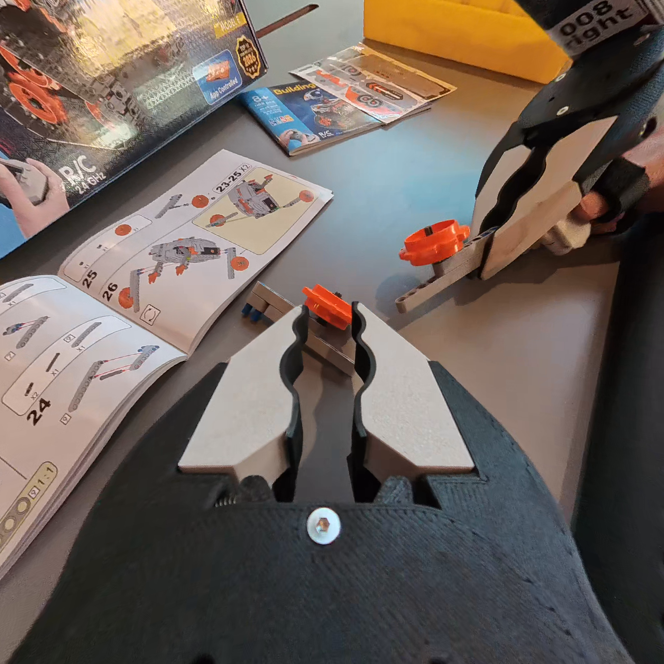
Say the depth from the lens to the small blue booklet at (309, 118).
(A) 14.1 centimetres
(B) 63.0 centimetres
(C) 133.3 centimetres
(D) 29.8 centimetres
D
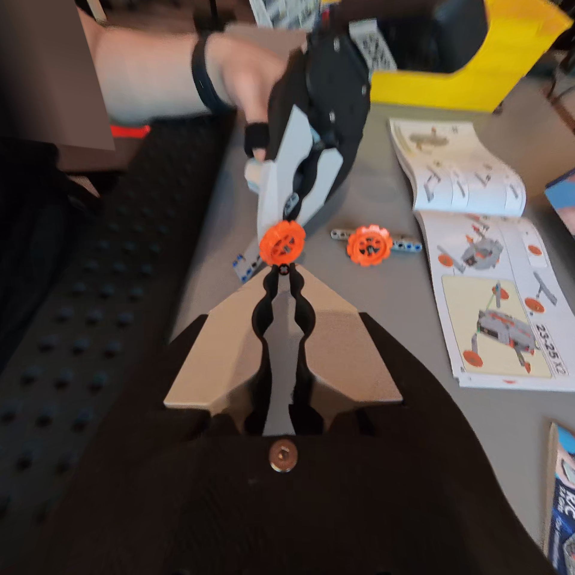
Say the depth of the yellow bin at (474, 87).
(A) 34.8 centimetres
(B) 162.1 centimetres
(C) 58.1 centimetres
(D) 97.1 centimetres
A
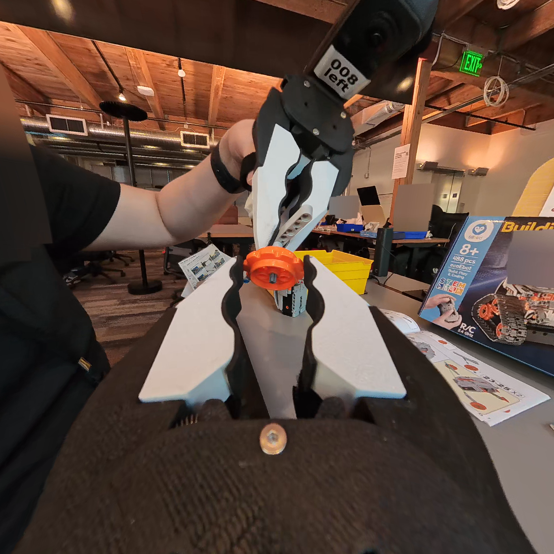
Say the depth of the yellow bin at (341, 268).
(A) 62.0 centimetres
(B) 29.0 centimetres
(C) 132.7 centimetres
A
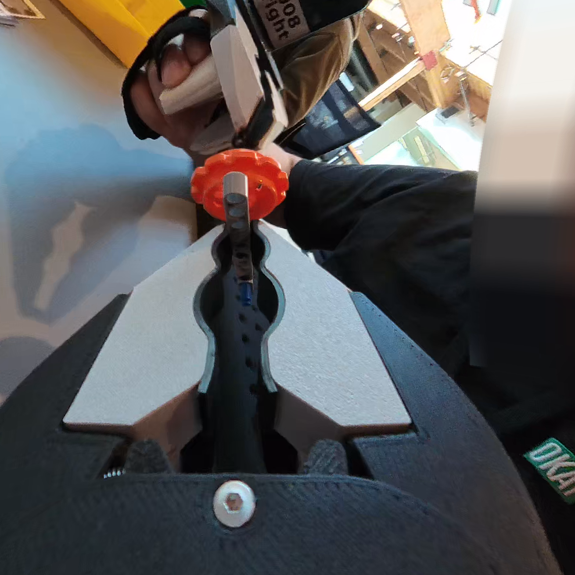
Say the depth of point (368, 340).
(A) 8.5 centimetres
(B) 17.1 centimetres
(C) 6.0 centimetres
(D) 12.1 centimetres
A
